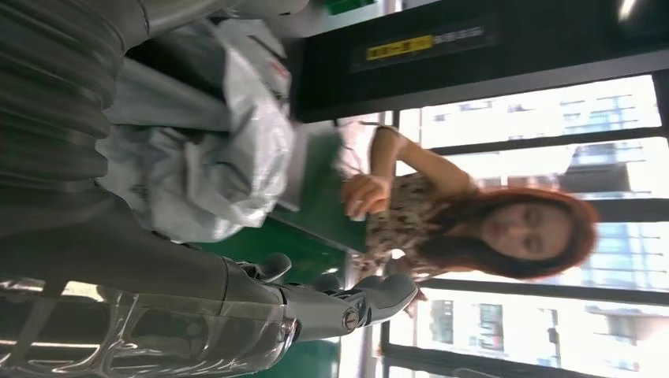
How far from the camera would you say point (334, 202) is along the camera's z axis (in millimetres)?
759

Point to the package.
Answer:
(213, 157)

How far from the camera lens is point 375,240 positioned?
3.107 ft

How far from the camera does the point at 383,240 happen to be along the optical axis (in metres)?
0.943
